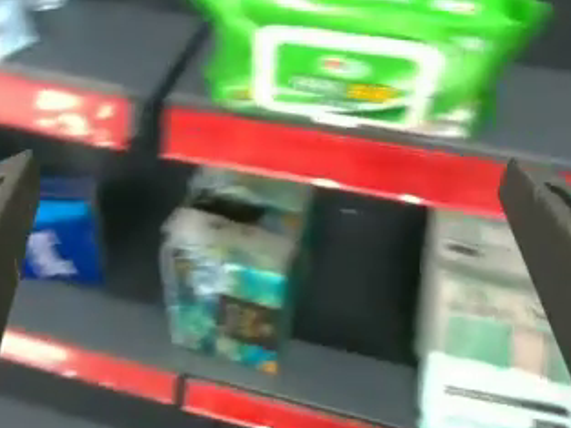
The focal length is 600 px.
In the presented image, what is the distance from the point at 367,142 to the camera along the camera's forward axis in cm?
45.5

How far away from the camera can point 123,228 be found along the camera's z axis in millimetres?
936

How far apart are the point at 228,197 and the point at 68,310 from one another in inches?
12.43

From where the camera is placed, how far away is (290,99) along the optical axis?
0.44 m

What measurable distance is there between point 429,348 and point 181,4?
0.49 metres

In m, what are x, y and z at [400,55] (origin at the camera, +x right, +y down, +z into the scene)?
(0.075, -0.104, 0.400)

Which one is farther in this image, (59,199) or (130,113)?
(59,199)

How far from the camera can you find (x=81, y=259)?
2.764ft

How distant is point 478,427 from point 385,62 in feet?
1.59

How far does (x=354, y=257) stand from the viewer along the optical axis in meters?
0.91

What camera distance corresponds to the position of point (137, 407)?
118.1 cm

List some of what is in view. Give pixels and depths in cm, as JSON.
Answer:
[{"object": "green pack", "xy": [363, 39], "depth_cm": 39.7}]

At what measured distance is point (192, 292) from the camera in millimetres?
716

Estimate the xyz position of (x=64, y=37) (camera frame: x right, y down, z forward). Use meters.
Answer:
(-0.202, -0.162, 0.527)

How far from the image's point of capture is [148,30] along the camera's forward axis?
54.3cm

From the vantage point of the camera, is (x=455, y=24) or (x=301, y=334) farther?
(x=301, y=334)

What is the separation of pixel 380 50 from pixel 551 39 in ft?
0.88
